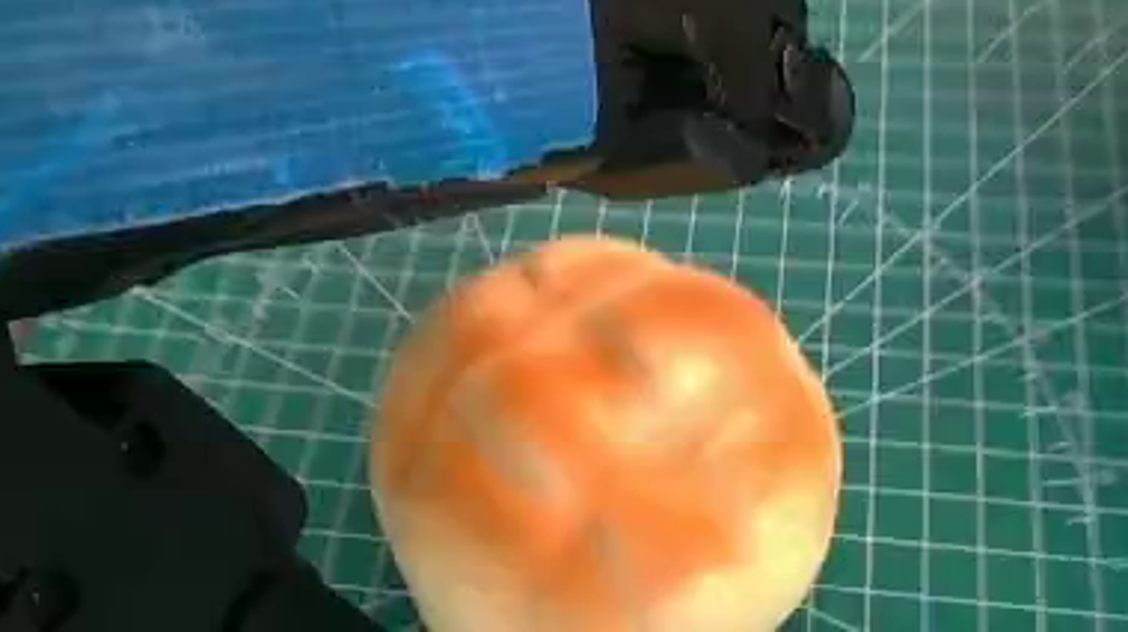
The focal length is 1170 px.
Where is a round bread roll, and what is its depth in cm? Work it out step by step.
Pixel: (604, 434)
Edges: (372, 468), (838, 468)
Span in pixels = 838 - 372 = 466 px
True span ≈ 7.0 cm
Distance = focal length · true span / span in pixels = 1170 · 7.0 / 466 = 17.6 cm
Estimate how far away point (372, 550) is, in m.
0.21
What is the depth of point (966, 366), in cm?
22.0
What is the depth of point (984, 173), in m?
0.24
